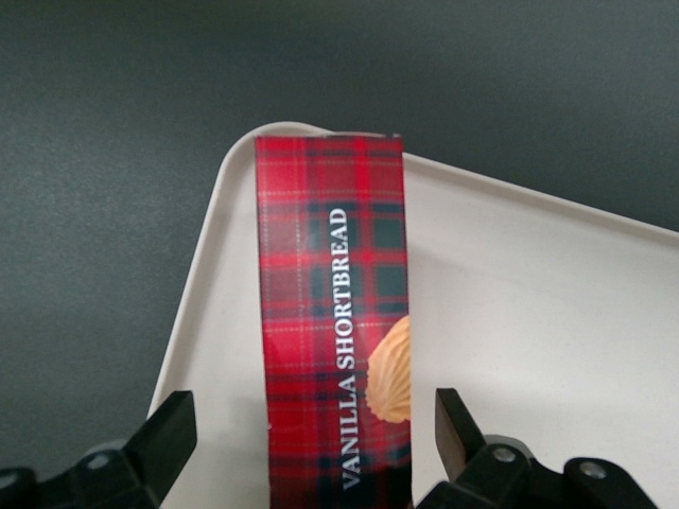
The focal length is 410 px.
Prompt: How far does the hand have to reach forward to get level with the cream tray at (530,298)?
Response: 6.4 cm

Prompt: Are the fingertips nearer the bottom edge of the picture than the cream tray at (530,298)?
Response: yes

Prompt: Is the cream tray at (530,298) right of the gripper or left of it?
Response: right

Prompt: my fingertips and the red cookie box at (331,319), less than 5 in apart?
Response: yes

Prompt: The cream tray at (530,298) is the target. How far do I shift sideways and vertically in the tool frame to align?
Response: right 11.5 cm, then up 2.1 cm

